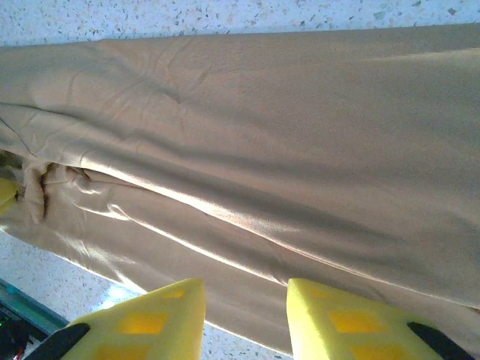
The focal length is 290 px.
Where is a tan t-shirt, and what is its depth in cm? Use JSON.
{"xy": [285, 150], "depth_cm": 16.9}
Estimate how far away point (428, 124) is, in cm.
13.4
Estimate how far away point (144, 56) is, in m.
0.196
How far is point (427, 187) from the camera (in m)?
0.141
